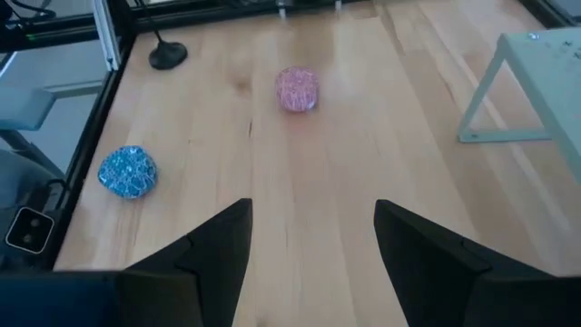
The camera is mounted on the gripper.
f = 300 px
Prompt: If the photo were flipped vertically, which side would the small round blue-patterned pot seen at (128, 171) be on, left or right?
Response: left

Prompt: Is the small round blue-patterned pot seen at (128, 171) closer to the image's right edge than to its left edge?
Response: no

